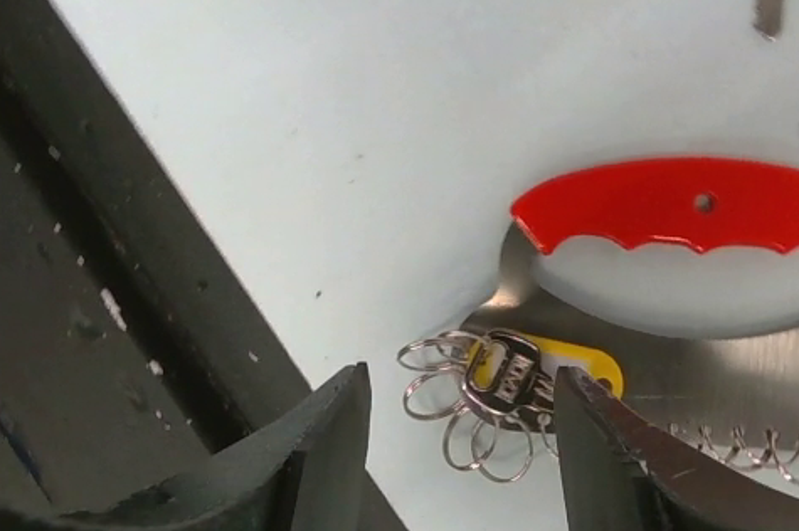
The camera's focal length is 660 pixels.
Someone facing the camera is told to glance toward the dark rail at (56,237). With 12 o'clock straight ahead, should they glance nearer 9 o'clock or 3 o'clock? 3 o'clock
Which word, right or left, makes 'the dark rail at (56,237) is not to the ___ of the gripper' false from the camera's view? left
